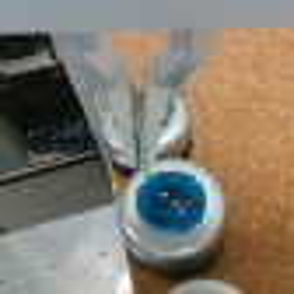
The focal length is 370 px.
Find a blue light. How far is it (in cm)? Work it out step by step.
Pixel: (166, 201)
Endpoints: (138, 203), (204, 203)
Size in the image = 204 - 138 = 66 px
Physical size ≈ 3.8 cm
Depth = focal length × physical size / size in the image = 370 × 3.8 / 66 = 21.3 cm
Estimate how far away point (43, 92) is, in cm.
161.3
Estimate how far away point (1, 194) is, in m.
1.888
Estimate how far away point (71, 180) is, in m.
1.875
